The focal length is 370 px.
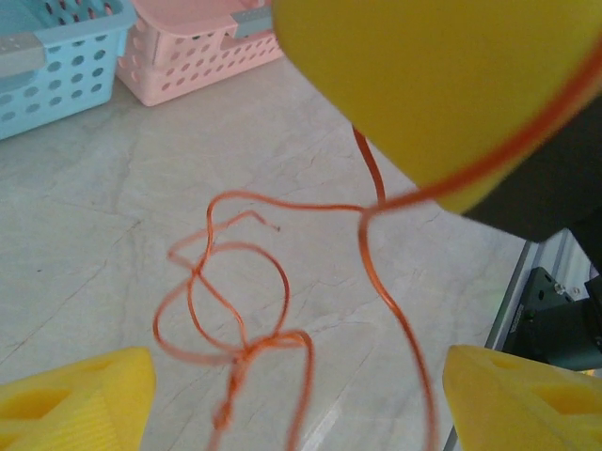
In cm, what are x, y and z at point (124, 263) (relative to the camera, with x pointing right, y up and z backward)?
(-11.1, -2.4, -23.9)

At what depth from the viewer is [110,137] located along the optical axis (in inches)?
10.79

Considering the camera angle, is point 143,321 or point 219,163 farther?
point 219,163

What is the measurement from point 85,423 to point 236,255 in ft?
0.702

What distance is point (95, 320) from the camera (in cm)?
21.8

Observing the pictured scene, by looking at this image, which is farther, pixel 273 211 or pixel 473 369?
pixel 273 211

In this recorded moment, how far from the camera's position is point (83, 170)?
25.4cm

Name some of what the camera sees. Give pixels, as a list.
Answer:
- orange cable (236, 320)

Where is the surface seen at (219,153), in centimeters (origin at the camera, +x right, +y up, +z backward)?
(-6.4, 6.2, -31.3)

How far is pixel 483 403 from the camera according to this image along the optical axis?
0.248 feet

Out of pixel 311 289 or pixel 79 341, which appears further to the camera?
pixel 311 289

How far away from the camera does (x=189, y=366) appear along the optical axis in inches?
9.03

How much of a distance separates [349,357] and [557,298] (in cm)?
30.5

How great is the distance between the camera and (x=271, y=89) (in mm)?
379

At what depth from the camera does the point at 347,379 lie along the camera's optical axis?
10.77 inches

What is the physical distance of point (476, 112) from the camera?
0.136ft

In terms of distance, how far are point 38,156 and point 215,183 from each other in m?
0.121

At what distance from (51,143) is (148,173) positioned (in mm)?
65
